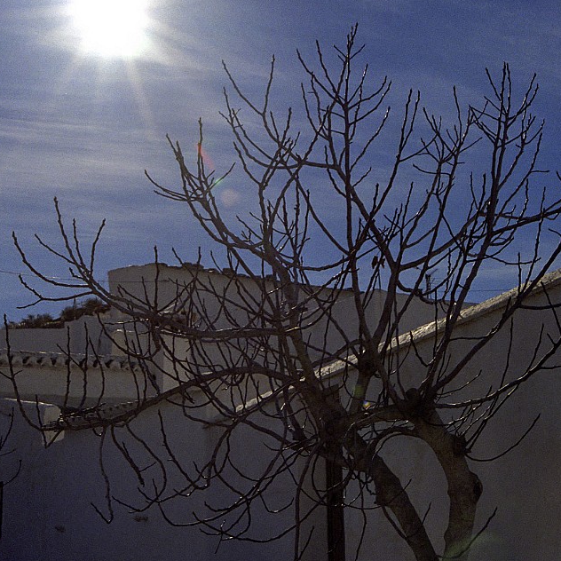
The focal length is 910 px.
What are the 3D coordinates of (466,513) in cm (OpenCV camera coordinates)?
(84, 106, 409)

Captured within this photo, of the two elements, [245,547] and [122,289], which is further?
[245,547]

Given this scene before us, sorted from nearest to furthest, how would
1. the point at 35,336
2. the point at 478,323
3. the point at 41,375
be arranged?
the point at 478,323 → the point at 41,375 → the point at 35,336

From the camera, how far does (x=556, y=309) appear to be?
516 centimetres

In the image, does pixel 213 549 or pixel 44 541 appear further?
pixel 44 541

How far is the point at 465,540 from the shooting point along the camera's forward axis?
13.3 feet

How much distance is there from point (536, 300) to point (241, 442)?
4.88 metres

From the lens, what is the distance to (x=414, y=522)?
419 centimetres

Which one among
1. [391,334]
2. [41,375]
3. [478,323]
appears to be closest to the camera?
[391,334]

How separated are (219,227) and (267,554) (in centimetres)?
545

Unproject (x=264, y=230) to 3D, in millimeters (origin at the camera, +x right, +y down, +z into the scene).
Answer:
(-75, -231, 4214)

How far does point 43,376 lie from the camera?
1475cm

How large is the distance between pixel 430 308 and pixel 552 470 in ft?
39.3

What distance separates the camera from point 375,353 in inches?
156

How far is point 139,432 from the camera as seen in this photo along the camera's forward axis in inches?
437

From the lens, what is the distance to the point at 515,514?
18.0 ft

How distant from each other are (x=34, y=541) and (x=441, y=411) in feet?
26.1

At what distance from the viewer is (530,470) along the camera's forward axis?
543 cm

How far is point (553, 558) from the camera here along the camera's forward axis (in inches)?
202

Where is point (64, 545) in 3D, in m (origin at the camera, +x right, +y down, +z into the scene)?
(-2.76, 3.39, 11.66)

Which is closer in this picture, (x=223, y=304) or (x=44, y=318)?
(x=223, y=304)

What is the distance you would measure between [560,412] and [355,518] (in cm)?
246

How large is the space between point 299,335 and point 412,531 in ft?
3.45
